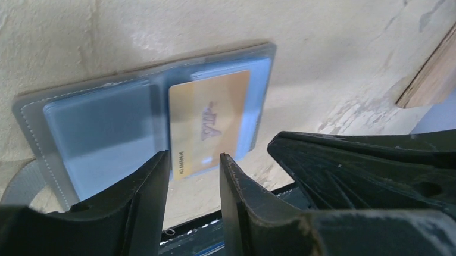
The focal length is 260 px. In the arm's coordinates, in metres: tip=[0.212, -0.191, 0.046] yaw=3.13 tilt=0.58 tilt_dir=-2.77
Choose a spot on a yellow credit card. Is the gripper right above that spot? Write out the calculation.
Yellow credit card: pixel (206, 100)
Where the gripper would land: (174, 133)
Offset right in the picture ≈ 0.022 m
Offset up in the picture ≈ 0.019 m
Picture right, in the arm's axes = (cos(yaw), sin(yaw)) = (cos(3.13), sin(3.13)) = (-1.000, 0.012)
Picture up, in the arm's axes = (-sin(yaw), cos(yaw)) = (-0.012, -1.000)
Move = offset right * picture right + offset up * picture up = 0.022 * (-1.000, 0.012) + 0.019 * (-0.012, -1.000) = (-0.022, -0.019) m
Goal = tip + move = (0.212, -0.191) + (-0.022, -0.019) = (0.190, -0.210) m
Length of the move = sqrt((-0.022)^2 + (-0.019)^2) = 0.029 m
Lined up (within 0.02 m)? 0.029 >= 0.02, so no
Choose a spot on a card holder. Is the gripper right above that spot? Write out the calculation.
Card holder: pixel (93, 122)
Where the gripper would land: (174, 133)
Offset right in the picture ≈ -0.044 m
Offset up in the picture ≈ 0.023 m
Picture right, in the arm's axes = (cos(yaw), sin(yaw)) = (cos(3.13), sin(3.13)) = (-1.000, 0.012)
Picture up, in the arm's axes = (-sin(yaw), cos(yaw)) = (-0.012, -1.000)
Move = offset right * picture right + offset up * picture up = -0.044 * (-1.000, 0.012) + 0.023 * (-0.012, -1.000) = (0.044, -0.024) m
Goal = tip + move = (0.212, -0.191) + (0.044, -0.024) = (0.256, -0.215) m
Length of the move = sqrt(0.044^2 + (-0.024)^2) = 0.050 m
Lined up (within 0.02 m)? 0.050 >= 0.02, so no
